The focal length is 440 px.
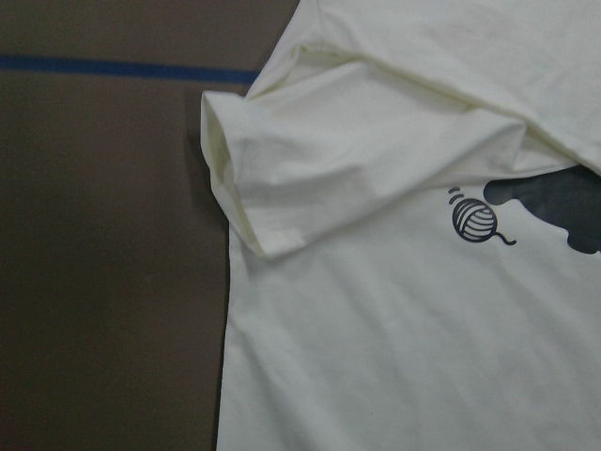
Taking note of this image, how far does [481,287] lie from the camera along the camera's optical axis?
0.284 m

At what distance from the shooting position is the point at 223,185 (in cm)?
26.2

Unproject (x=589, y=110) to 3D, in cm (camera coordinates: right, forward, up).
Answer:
(20.5, 30.9, 8.4)

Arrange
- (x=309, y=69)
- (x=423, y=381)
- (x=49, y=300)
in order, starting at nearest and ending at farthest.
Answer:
(x=49, y=300)
(x=423, y=381)
(x=309, y=69)

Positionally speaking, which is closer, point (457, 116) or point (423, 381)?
point (423, 381)

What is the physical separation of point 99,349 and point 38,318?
0.124ft

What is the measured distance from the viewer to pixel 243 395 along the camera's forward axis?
0.840 feet

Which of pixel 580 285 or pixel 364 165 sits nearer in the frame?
pixel 364 165

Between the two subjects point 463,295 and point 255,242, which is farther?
point 463,295

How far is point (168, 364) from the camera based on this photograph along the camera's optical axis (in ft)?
0.834

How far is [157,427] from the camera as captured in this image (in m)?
0.249

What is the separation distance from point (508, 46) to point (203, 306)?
27.4 cm

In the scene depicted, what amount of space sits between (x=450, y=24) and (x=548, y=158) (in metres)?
0.115

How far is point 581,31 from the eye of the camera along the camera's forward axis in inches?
12.60

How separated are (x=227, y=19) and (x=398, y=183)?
0.156m

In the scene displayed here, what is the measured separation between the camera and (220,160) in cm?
25.9

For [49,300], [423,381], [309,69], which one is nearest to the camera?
[49,300]

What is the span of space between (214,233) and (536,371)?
0.221 metres

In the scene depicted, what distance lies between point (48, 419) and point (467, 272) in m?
0.264

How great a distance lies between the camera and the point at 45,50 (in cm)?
26.9

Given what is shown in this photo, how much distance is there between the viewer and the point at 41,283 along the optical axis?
0.821 ft

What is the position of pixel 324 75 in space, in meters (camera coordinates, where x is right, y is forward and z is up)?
(0.016, 0.291, 0.101)

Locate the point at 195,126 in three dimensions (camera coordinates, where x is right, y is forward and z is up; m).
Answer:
(-0.066, 0.276, 0.064)
